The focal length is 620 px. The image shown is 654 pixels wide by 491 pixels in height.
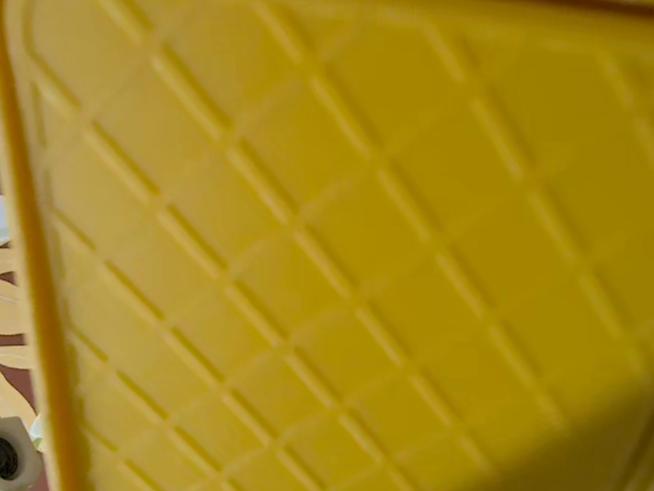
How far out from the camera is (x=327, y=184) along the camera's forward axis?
0.063m

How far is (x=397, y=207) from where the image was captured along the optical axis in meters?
0.063

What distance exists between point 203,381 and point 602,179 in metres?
0.047

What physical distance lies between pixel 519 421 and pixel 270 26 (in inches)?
1.88

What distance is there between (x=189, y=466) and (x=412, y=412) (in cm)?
3.0

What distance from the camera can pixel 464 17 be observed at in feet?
0.184

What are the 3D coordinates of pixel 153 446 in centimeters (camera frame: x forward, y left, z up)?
(7.7, 2.3, -2.4)

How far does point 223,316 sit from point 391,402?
22 mm

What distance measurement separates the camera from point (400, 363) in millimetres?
70

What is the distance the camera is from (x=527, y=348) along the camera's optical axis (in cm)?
6.7

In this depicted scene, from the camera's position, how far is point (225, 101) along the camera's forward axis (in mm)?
60

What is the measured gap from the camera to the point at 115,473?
0.079 m

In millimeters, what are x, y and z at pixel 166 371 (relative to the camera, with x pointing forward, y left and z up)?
(73, 19, -14)

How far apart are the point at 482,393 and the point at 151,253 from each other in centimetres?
4.0

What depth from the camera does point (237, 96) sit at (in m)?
0.060

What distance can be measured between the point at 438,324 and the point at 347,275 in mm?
11

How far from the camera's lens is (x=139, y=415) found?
0.075m

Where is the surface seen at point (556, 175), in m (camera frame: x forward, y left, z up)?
(0.060, -0.021, 0.006)
